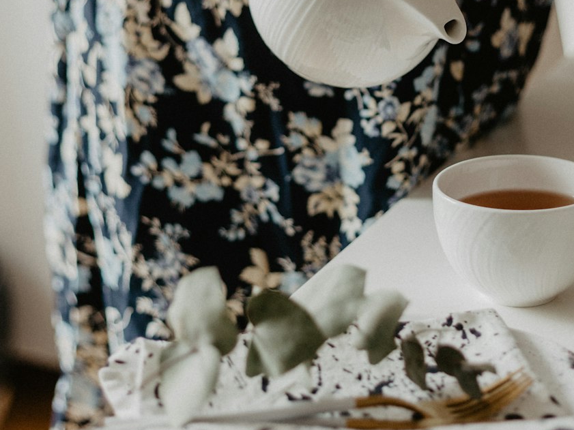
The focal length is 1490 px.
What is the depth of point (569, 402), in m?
0.794
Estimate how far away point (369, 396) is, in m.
0.777
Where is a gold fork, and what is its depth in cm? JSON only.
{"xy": [353, 403], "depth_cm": 77.5}
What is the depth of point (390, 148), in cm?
120.6
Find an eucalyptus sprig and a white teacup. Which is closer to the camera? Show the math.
Eucalyptus sprig: at (288, 334), depth ~ 73.9 cm
White teacup: at (529, 232), depth ~ 89.9 cm
Comparison: 73.9 < 89.9
Closer: eucalyptus sprig
